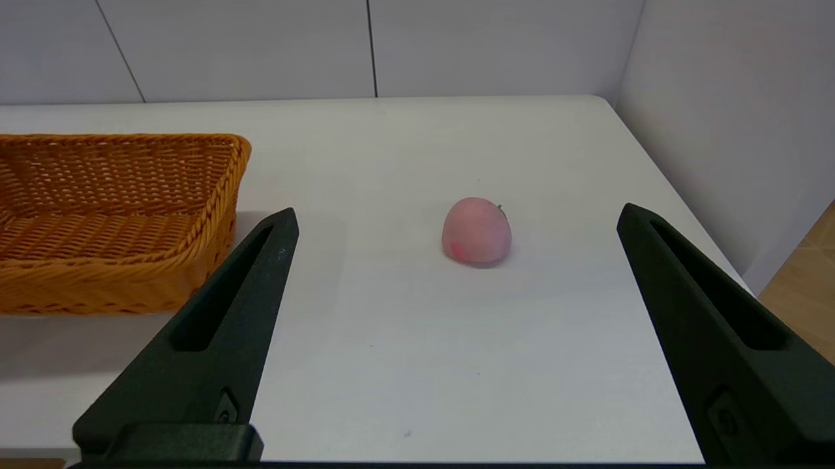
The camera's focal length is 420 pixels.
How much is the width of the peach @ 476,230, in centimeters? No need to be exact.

About 6 cm

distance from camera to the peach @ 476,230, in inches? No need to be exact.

About 15 in

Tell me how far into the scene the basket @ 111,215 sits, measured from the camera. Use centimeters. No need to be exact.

About 47 cm

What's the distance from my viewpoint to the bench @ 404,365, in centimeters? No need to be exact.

About 32 cm

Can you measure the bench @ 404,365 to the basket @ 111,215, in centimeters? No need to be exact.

About 39 cm

